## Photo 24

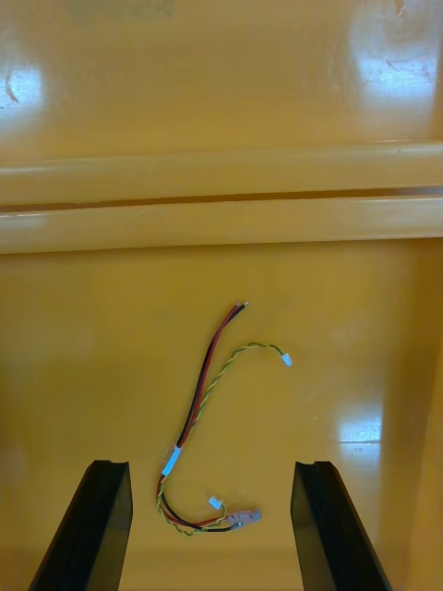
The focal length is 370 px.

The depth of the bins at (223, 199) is 5.0 in.
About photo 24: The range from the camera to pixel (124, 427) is 9.0 in.
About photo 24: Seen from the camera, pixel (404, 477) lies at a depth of 9.4 in.
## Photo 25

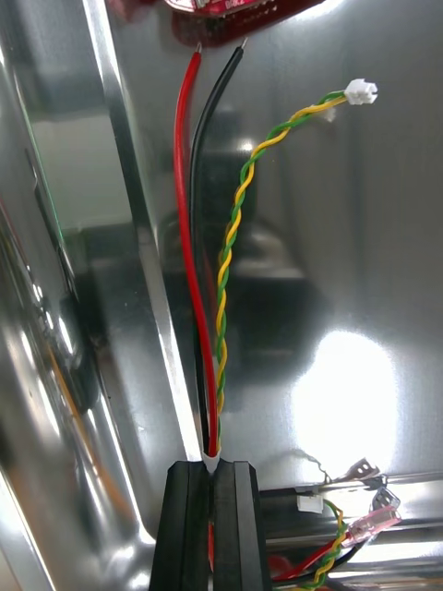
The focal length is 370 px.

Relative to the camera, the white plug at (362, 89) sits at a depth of 3.5 in.
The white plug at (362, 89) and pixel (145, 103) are 2.2 in apart.
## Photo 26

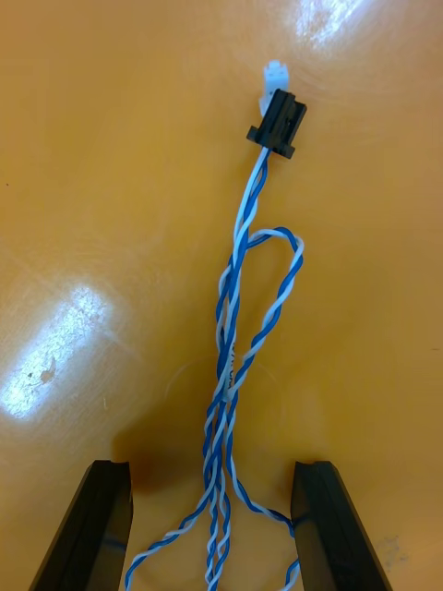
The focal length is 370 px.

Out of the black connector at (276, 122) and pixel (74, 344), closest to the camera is the black connector at (276, 122).
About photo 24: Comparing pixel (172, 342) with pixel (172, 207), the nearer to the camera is pixel (172, 207).
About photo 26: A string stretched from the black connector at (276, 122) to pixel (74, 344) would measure 2.9 in.
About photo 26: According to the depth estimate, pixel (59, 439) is 4.1 in from the camera.
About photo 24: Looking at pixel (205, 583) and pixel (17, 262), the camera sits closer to pixel (17, 262).
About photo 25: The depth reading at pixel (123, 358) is 4.6 in.
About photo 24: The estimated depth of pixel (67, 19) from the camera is 6.5 in.
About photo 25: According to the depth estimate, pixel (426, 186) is 3.9 in from the camera.
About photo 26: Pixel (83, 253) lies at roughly 3.5 in from the camera.
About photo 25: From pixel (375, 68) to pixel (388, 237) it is 1.7 in.
